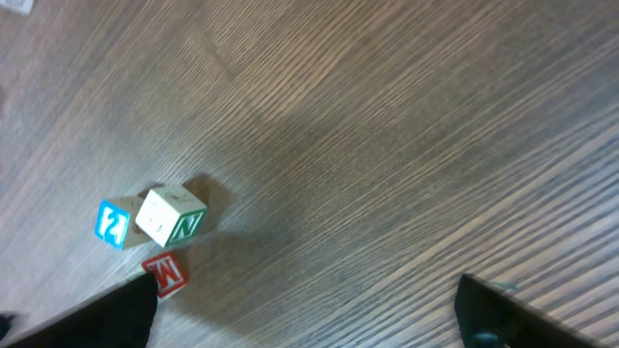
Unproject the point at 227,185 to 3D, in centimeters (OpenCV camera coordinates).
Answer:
(-5.6, 0.8, 22.5)

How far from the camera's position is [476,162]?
0.17 metres

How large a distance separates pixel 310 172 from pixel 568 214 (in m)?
0.14

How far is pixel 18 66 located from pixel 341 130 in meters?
0.32

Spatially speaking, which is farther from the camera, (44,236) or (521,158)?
(44,236)

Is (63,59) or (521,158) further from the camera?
(63,59)

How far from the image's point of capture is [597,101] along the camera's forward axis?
0.15 m

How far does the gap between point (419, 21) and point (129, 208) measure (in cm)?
22.8

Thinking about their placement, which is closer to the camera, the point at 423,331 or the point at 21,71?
the point at 423,331

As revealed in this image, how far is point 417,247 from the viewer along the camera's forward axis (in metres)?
0.18

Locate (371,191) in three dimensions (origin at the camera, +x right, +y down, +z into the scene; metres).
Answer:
(0.040, 0.011, 0.190)

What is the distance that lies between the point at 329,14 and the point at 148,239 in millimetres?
210

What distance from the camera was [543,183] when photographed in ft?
0.53

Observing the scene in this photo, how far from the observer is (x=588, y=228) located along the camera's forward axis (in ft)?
0.51

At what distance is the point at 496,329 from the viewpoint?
7.2 centimetres

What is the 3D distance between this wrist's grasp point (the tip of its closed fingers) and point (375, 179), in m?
0.11

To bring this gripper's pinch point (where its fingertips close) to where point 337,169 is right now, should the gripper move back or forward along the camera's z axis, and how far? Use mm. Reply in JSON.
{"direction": "forward", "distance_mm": 102}

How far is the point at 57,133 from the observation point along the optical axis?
284 millimetres

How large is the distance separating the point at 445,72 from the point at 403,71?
0.02m

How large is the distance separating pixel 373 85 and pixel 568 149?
4.10 inches

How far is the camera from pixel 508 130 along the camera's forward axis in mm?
164

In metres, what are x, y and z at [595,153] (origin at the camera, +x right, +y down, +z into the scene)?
(0.142, -0.010, 0.152)

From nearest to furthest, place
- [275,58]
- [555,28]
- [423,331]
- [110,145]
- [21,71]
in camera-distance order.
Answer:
1. [555,28]
2. [423,331]
3. [275,58]
4. [110,145]
5. [21,71]

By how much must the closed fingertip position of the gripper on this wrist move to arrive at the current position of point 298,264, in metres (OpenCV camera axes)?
(-0.005, 0.026, 0.115)

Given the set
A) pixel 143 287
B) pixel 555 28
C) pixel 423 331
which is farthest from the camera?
pixel 423 331

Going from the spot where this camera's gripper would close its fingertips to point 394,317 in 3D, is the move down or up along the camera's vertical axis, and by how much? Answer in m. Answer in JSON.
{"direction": "down", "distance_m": 0.053}

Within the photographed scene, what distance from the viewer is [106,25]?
25.7cm
